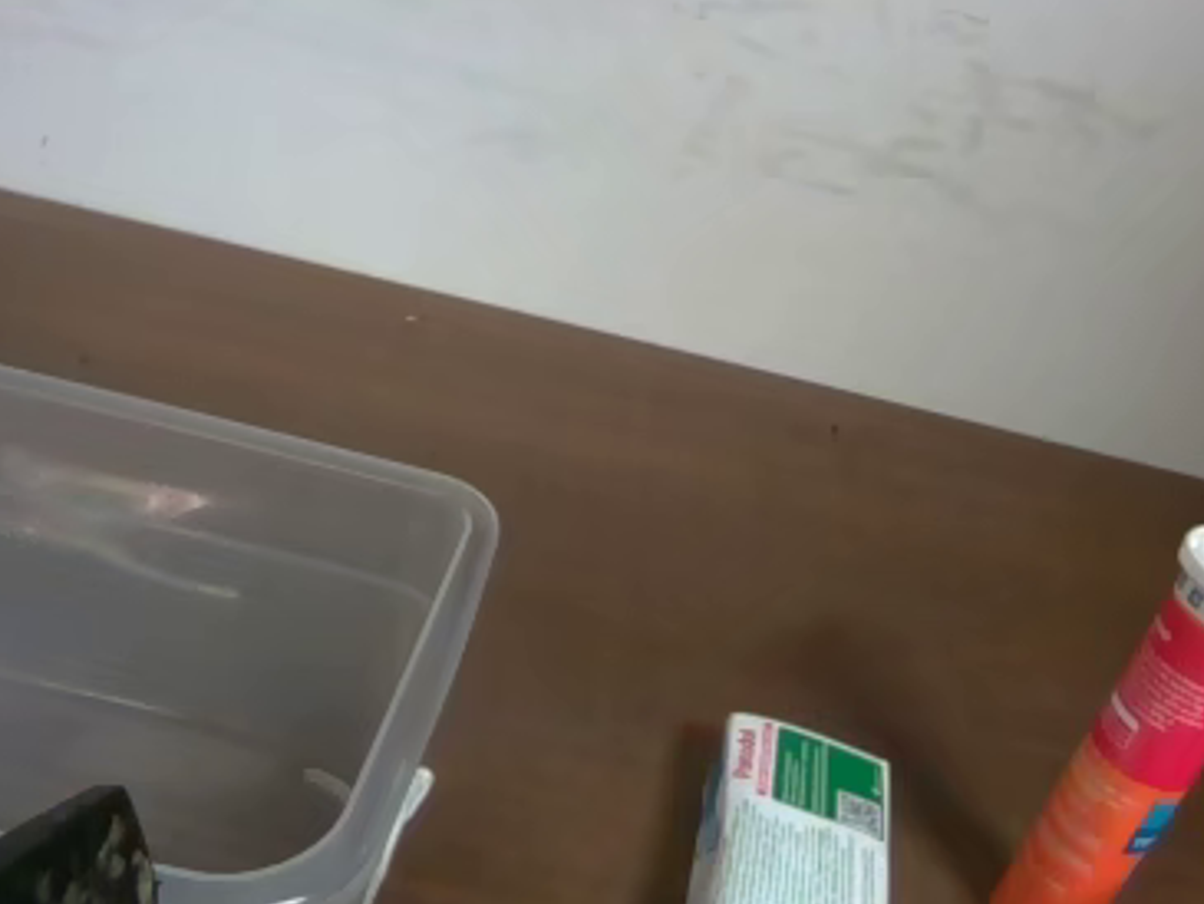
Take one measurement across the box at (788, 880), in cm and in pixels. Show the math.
Real span ≈ 5.3 cm
Endpoints: (691, 880), (888, 880)
Span in pixels = 888 − 691 = 197 px
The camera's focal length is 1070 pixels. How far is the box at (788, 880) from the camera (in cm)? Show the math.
Depth = focal length × real span / span in pixels = 1070 × 5.3 / 197 = 28.8 cm
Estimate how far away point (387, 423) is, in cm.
48.4
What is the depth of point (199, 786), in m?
0.293
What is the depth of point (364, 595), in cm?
27.9
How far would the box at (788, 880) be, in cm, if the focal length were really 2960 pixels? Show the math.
Depth = focal length × real span / span in pixels = 2960 × 5.3 / 197 = 79.6 cm
